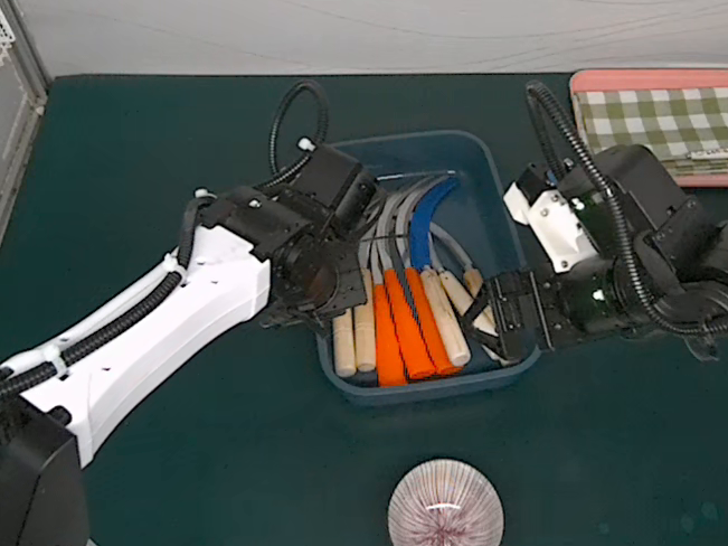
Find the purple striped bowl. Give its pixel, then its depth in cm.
(445, 519), 82.4 cm
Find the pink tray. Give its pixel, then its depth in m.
(585, 83), 1.248 m
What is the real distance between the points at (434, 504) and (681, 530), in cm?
25.4
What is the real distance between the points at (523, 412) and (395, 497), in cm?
19.3
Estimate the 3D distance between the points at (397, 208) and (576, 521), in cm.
42.6
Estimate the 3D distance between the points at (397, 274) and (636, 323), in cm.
45.8
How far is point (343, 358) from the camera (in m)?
0.923
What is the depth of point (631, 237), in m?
0.547
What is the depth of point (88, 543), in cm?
48.0
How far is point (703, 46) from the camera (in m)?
1.231
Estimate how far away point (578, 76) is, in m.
1.239
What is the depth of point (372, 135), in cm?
107.3
